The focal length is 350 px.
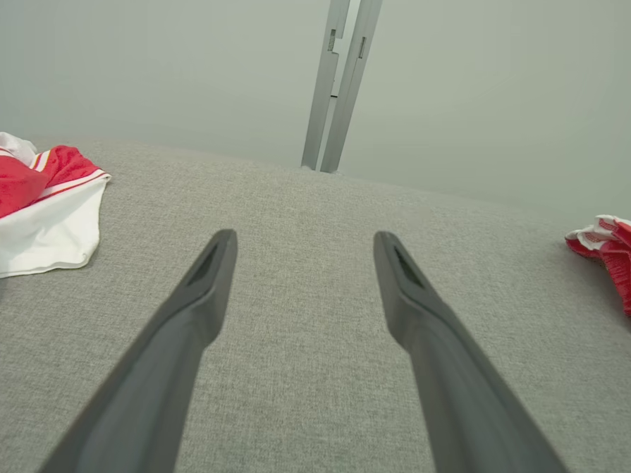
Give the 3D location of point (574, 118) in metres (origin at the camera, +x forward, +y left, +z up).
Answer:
(0.690, -0.517, 0.235)

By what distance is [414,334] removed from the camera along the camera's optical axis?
78 mm

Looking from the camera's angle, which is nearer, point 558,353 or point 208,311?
point 208,311

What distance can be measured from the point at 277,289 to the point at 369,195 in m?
0.194

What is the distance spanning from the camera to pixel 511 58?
62.2 centimetres

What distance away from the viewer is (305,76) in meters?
0.624

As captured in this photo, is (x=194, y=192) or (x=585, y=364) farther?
(x=194, y=192)

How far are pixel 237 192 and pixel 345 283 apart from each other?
0.490 ft

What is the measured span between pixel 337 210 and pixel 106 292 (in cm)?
21.5

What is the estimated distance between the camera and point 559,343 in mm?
256

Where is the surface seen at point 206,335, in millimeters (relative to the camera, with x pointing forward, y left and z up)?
(79, 25, -23)

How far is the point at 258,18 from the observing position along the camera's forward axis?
0.566 meters

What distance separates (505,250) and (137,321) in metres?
0.329

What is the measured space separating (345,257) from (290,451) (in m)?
0.151

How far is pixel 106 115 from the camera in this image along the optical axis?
0.642 meters

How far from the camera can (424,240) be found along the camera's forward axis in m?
0.330

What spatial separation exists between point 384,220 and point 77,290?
0.873 feet

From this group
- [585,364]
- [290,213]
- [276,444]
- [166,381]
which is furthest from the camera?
[290,213]

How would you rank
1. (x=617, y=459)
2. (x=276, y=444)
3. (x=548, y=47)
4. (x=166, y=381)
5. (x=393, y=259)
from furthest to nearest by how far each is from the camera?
1. (x=548, y=47)
2. (x=617, y=459)
3. (x=276, y=444)
4. (x=393, y=259)
5. (x=166, y=381)

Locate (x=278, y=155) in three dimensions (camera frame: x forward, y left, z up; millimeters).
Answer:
(711, 78, 171)

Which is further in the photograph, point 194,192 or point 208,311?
point 194,192

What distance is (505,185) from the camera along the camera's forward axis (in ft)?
2.532

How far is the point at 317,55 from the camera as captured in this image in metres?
0.606
